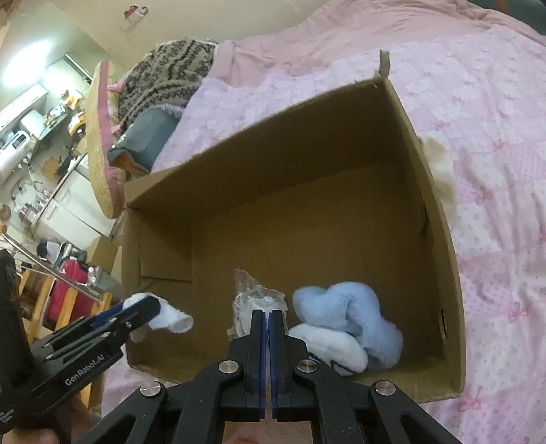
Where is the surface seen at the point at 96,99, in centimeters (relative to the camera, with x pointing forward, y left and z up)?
(73.1, 70.2, 53.2)

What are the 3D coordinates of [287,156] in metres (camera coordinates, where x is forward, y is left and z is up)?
(0.209, -0.013, 0.057)

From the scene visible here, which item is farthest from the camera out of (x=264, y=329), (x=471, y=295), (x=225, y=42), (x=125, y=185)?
(x=225, y=42)

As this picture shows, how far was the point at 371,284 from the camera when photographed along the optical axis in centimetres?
19.6

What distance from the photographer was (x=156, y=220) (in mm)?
285

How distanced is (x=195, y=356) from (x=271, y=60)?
3.452 feet

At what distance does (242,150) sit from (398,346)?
0.183 m

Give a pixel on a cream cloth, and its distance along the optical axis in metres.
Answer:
(440,169), 0.214 metres

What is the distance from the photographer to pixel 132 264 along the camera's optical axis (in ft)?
0.789

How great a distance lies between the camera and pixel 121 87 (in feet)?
2.619

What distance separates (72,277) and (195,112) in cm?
171.9

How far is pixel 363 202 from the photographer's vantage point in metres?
0.220

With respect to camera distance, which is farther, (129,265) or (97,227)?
(97,227)

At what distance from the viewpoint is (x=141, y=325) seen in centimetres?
17.1

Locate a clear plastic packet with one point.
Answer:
[252,298]

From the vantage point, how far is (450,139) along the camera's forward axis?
0.841 ft

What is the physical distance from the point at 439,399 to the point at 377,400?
5.9 cm

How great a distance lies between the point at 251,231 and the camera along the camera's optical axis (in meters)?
0.279

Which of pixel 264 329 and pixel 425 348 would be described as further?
pixel 425 348
